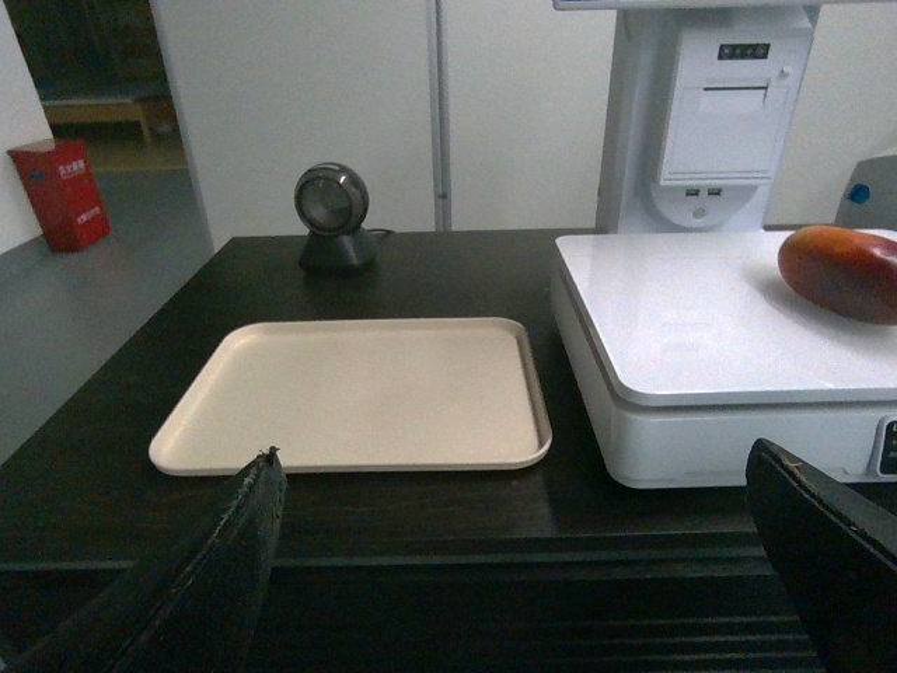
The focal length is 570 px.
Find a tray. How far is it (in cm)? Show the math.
Location: (353, 396)
Endpoints: (181, 399), (540, 392)
Size in pixels = sqrt((540 - 181)**2 + (399 - 392)**2) = 359 px
Physical size ~ 30.5 cm
Distance = focal length * physical size / size in pixels = 570 * 30.5 / 359 = 48.4 cm
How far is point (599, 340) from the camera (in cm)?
39.8
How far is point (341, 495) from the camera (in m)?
0.39
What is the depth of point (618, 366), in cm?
36.1
